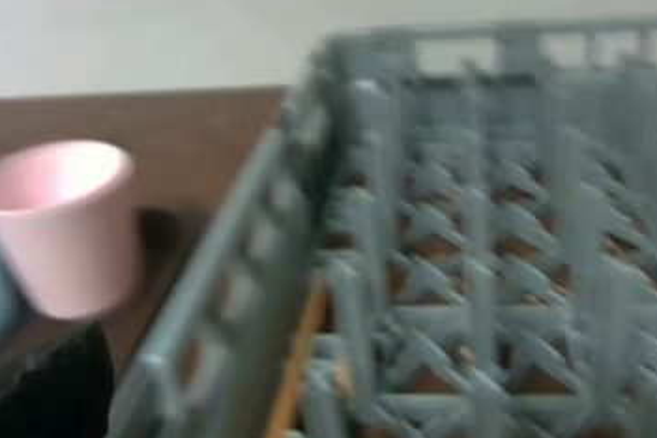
Query: Starting from the middle of the photo, should the arm slide right or left to touch the pale pink cup?
Result: left
Query: Judging by the camera image, is 'the gripper is not to the right of the pale pink cup' true or false?
Result: false
